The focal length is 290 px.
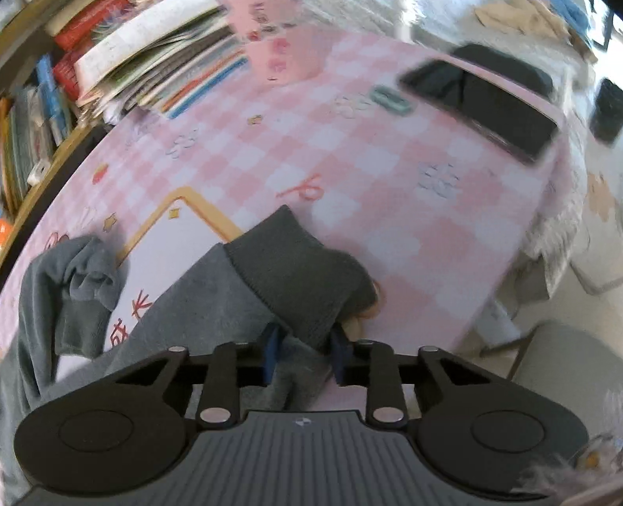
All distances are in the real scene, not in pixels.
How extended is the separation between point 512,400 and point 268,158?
0.241 meters

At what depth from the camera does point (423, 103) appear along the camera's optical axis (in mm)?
227

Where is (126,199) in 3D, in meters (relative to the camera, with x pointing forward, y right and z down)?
(0.288, -0.213, -0.064)

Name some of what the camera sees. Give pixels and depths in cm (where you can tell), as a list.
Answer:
- small case (390, 98): 22.8 cm
- sweater (193, 305)
- dark tablet (481, 108): 19.9 cm

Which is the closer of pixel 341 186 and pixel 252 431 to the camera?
pixel 252 431

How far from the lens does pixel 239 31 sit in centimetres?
23.3

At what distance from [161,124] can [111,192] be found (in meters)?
0.115

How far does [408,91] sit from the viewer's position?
0.774 feet

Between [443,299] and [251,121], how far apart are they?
244 mm

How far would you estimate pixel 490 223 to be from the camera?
0.168 meters

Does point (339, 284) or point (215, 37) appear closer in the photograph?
point (339, 284)

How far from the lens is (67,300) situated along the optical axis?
226 millimetres

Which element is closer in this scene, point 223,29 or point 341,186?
point 341,186

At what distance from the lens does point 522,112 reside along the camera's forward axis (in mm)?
186

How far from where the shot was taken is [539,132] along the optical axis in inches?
6.85

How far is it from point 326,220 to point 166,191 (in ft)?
0.569

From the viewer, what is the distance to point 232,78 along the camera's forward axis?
0.338m

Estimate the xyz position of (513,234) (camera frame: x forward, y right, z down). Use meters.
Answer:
(0.160, 0.133, -0.013)
